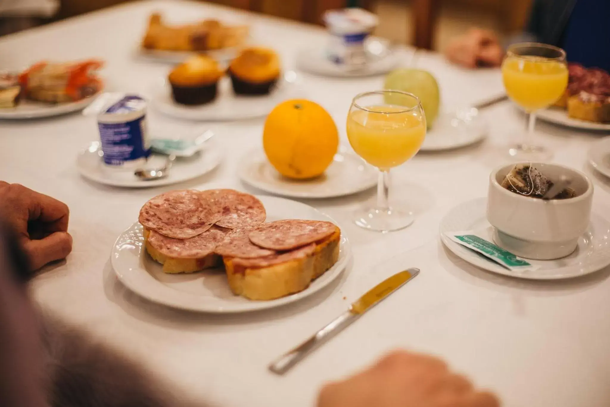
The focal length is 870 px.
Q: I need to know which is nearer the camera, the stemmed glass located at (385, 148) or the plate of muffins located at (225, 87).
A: The stemmed glass.
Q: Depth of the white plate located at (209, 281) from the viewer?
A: About 76.8 cm.
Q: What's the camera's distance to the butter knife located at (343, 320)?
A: About 72.8 cm.
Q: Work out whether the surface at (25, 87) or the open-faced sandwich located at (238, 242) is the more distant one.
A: The surface at (25, 87).
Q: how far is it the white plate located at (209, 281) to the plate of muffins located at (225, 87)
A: About 55.3 cm.
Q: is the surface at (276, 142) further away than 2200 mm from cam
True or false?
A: False.
